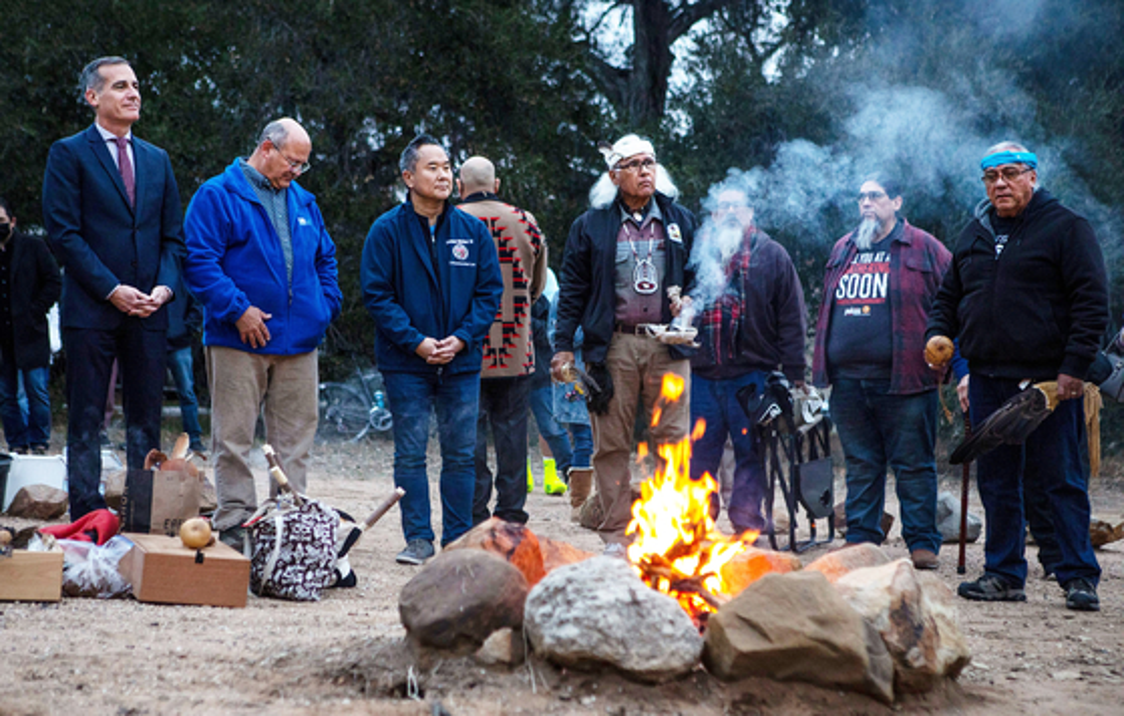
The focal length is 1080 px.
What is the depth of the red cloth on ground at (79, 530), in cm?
468.0
